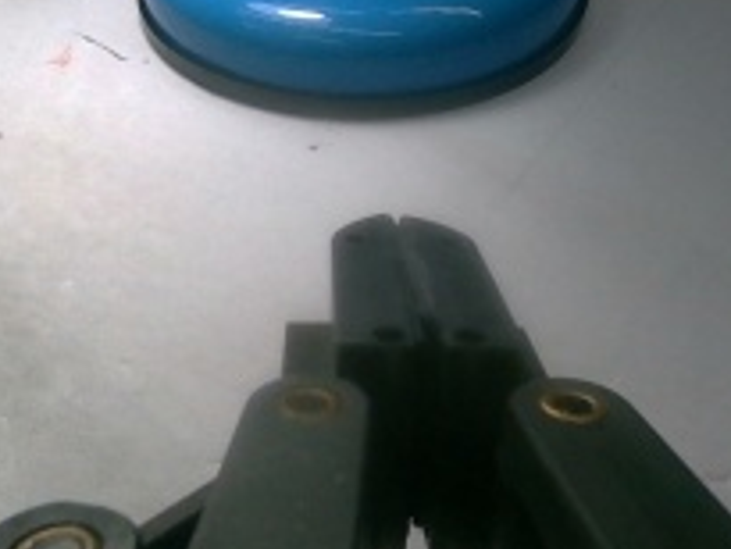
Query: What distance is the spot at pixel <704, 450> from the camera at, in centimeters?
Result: Estimated at 14.2 centimeters.
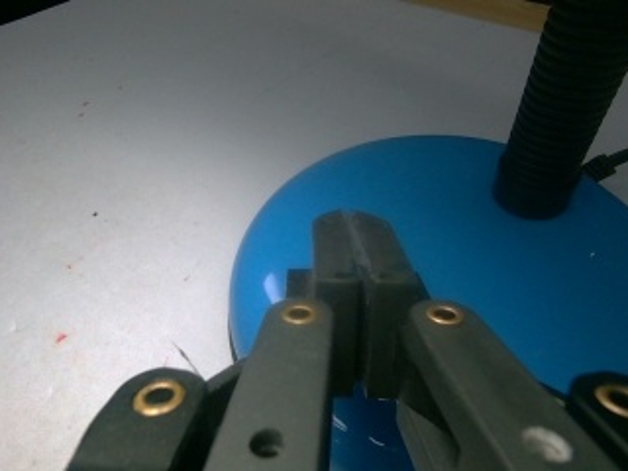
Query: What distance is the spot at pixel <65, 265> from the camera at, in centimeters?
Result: Estimated at 17.5 centimeters.
